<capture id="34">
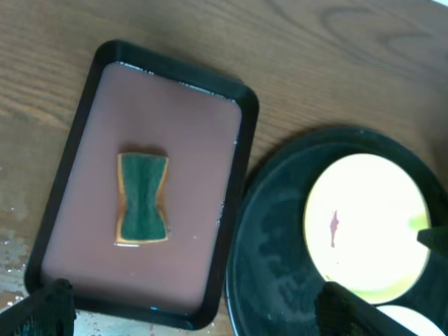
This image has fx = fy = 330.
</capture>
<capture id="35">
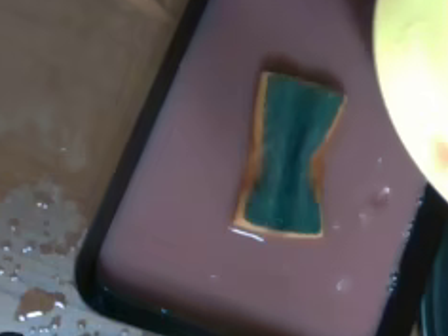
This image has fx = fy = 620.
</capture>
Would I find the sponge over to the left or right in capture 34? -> Left.
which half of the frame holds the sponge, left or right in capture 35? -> Right.
